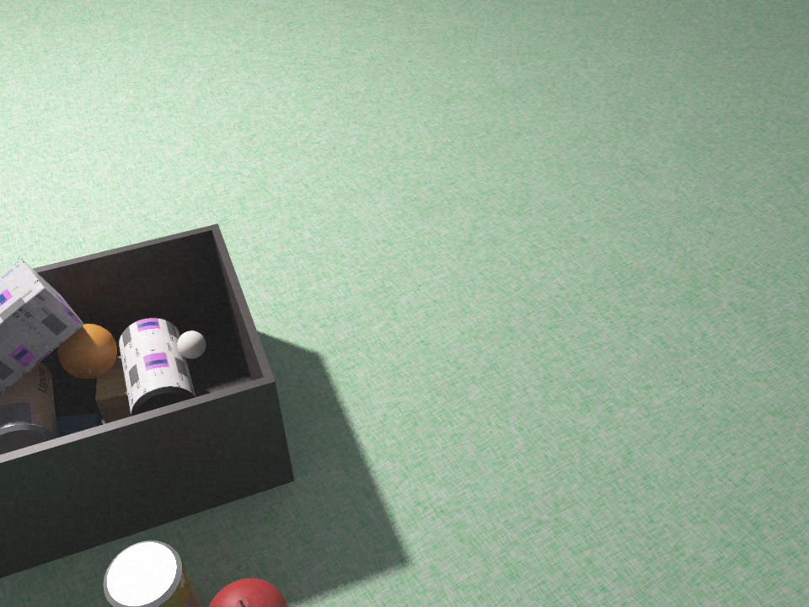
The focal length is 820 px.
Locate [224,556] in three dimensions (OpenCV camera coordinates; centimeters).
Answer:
(-18.5, 26.0, 83.9)

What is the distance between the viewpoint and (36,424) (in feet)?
2.733

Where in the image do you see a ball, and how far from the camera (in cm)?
(191, 345), 86.7 cm

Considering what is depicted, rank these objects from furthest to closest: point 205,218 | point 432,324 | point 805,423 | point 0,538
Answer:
point 205,218, point 432,324, point 805,423, point 0,538

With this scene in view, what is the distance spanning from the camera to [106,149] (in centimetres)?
137.5

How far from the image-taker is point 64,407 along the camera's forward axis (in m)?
0.977

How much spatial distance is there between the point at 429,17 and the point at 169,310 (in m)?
0.995

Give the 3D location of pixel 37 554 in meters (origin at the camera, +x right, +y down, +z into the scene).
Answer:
(-0.369, 0.252, 0.822)

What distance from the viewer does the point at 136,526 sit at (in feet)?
2.793

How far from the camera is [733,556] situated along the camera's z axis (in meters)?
0.831

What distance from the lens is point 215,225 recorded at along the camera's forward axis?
95.5cm

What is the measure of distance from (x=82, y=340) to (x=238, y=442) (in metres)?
0.218

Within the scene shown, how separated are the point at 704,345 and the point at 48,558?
79.9cm

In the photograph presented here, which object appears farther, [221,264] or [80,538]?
[221,264]

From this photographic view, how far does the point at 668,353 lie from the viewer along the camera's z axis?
3.378 feet

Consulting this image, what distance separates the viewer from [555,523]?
860mm

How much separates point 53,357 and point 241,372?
0.224 m

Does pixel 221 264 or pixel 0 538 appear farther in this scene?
pixel 221 264
